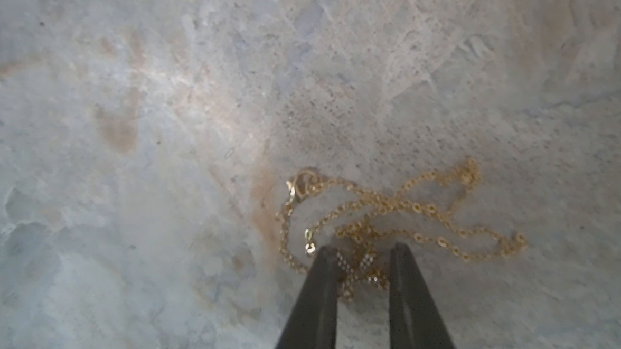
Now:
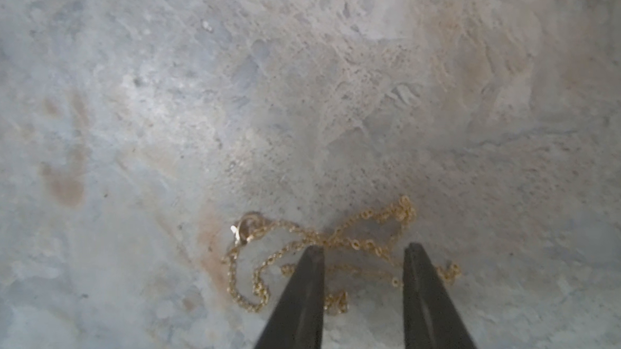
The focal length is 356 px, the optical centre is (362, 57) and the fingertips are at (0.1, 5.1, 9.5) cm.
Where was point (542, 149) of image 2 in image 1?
out of view
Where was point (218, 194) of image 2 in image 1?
[274, 147]
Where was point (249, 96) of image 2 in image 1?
[312, 42]
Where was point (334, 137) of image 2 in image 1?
[399, 90]
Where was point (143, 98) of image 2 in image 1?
[202, 41]
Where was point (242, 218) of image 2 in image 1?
[298, 173]
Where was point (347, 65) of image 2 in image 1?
[417, 13]
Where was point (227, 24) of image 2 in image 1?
out of view
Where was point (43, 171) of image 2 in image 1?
[96, 114]
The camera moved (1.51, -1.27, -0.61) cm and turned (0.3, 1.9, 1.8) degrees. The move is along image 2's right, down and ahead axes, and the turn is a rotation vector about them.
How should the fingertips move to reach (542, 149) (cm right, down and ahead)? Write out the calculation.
Same point in image 1: out of view, so can't triangulate
Estimated depth ≈ 10.4 cm
Right of the camera ≈ 5.3 cm
Down from the camera ≈ 2.5 cm
Offset = (right, down, depth) - fingertips = (5.3, 2.5, 10.4) - (0.1, 5.1, 9.5) = (5.2, -2.6, 0.9) cm
Between the fingers? no
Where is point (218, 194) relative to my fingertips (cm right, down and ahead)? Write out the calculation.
Same point in image 1: (274, 147)
Lens distortion: small
Without the rotation = (274, 147) rotated by (-0.3, -1.9, -1.8) degrees = (264, 153)
Disparity in x = 264 - 218 = 46 px
Pixels from centre = 264 - 362 = -98 px
Depth = (focal length × move right - pixels from centre × move ahead) / disparity = (356 × 1.51 - (-98) × (-0.61)) / 46 = (537.56 - 59.78) / 46 = 477.78 / 46 = 10.4 cm
Right of the camera ≈ -4.2 cm
Down from the camera ≈ 3.7 cm
Offset = (right, down, depth) - fingertips = (-4.2, 3.7, 10.4) - (0.1, 5.1, 9.5) = (-4.3, -1.4, 0.9) cm
Between the fingers? maybe
